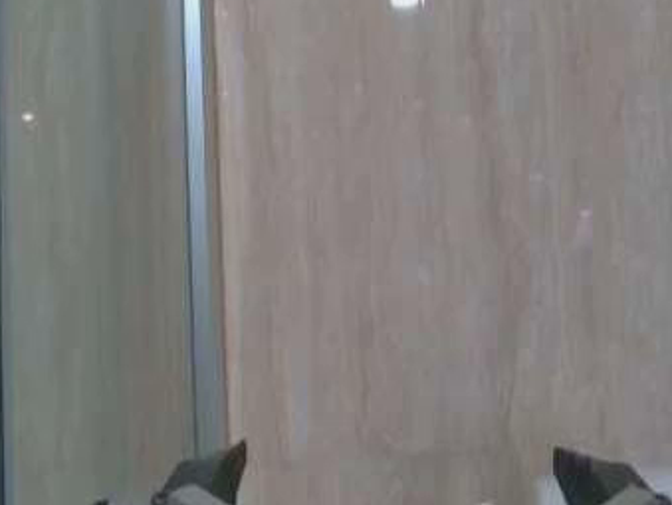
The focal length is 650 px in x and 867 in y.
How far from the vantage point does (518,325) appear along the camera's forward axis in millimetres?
772

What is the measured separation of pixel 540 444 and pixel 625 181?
0.863 ft

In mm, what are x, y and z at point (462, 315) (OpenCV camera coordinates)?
(157, 60, 786)

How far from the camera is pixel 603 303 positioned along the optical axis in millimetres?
754

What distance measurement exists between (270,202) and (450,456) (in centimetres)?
33.7

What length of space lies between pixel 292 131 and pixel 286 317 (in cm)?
18.5

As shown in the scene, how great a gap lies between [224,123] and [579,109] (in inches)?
18.20

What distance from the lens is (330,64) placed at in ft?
2.809

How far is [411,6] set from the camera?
842 mm

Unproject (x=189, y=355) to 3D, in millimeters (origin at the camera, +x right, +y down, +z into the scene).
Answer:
(-183, 98, 810)

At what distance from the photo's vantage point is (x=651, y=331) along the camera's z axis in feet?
2.431

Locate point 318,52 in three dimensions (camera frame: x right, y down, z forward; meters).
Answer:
(-0.024, -0.199, 0.862)

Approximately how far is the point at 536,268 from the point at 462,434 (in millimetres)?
178

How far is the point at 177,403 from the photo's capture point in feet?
2.578

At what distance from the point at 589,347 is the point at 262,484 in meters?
0.424

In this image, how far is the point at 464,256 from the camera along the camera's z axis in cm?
79.2

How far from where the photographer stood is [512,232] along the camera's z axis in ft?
2.571

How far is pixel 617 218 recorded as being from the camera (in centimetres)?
76.0
